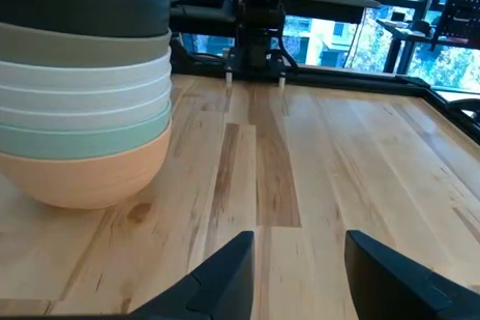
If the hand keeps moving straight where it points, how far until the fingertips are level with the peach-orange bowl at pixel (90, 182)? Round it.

The peach-orange bowl at pixel (90, 182) is 14 cm ahead.

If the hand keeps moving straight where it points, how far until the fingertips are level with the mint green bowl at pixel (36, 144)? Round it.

The mint green bowl at pixel (36, 144) is 13 cm ahead.

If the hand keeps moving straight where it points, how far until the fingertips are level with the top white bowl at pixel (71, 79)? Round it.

The top white bowl at pixel (71, 79) is 13 cm ahead.

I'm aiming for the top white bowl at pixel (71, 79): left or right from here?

For the top white bowl at pixel (71, 79), it's left.

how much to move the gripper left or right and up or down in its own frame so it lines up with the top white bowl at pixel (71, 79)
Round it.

To line the gripper up with the top white bowl at pixel (71, 79) in its own frame, it should move 14 cm to the left and 4 cm up.

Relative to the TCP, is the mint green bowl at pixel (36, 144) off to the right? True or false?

False

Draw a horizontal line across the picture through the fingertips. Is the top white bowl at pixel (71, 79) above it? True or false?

True.

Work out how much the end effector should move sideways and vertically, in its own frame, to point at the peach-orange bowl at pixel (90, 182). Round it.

The alignment correction needed for the peach-orange bowl at pixel (90, 182) in the gripper frame is 15 cm to the left and 3 cm down.

